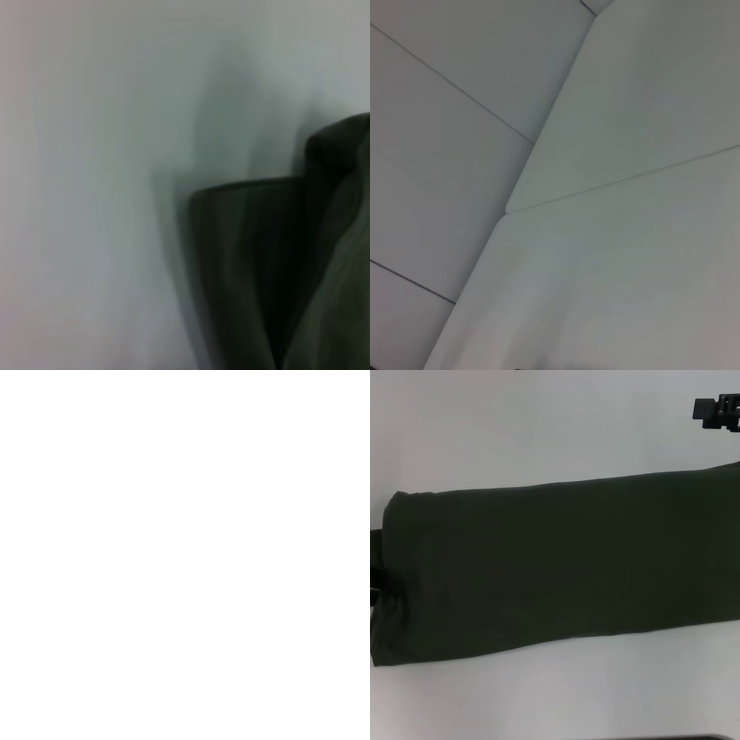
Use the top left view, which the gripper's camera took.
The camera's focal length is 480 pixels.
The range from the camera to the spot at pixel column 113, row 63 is 0.167 meters.
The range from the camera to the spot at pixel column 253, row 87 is 0.217 meters.
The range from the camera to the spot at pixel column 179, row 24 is 0.190 meters.
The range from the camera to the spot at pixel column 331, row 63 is 0.261 meters.
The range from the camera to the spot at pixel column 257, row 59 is 0.220 meters.
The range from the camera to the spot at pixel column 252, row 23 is 0.217 meters.
